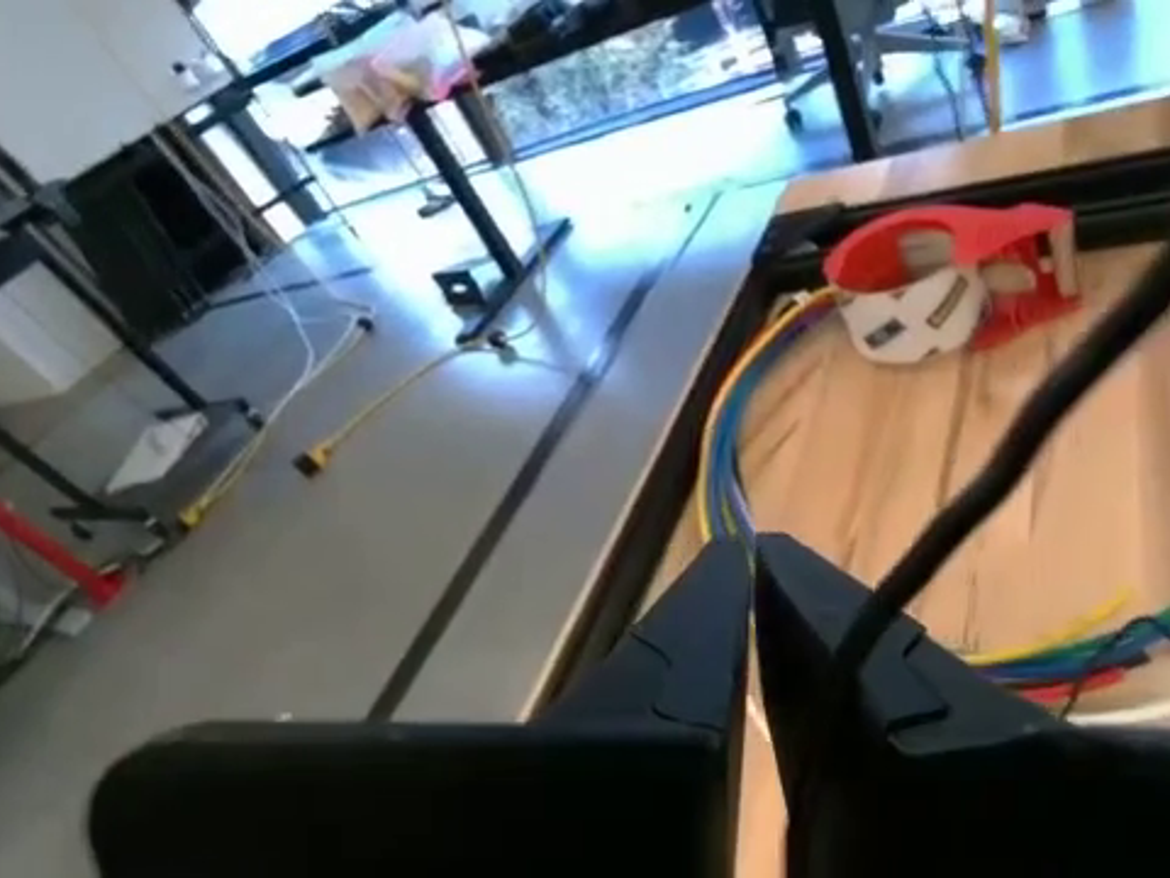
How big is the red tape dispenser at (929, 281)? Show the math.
Physical size: about 12.8 cm
Endpoints: (840, 299), (1074, 253)
Size in pixels = sqrt((1074 - 840)^2 + (299 - 253)^2) = 238 px
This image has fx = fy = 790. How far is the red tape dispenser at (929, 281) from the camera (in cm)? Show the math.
Distance = focal length * physical size / size in pixels = 790 * 12.8 / 238 = 42.5 cm
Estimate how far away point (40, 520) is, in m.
2.874
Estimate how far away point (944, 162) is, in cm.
62.0
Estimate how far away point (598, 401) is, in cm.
219.0
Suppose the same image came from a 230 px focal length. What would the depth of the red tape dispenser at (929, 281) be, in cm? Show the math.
Distance = focal length * physical size / size in pixels = 230 * 12.8 / 238 = 12.4 cm
